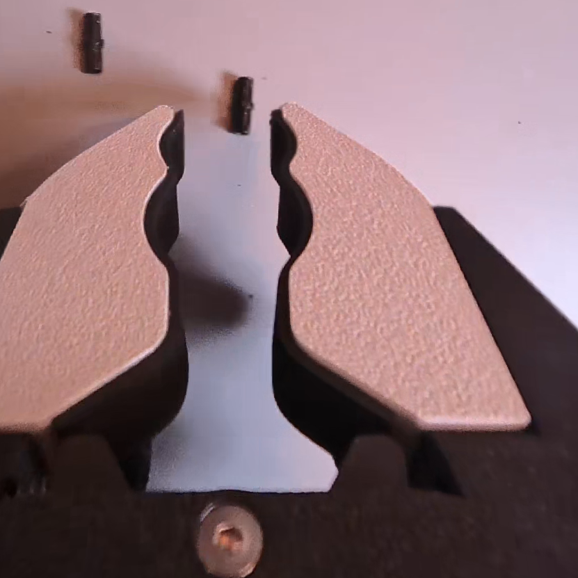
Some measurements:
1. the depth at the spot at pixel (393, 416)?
7.1 centimeters
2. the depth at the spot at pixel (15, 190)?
13.9 centimeters
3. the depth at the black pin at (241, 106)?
14.8 centimeters
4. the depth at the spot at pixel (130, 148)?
10.3 centimeters
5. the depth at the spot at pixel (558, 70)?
17.5 centimeters
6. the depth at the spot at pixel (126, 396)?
7.2 centimeters
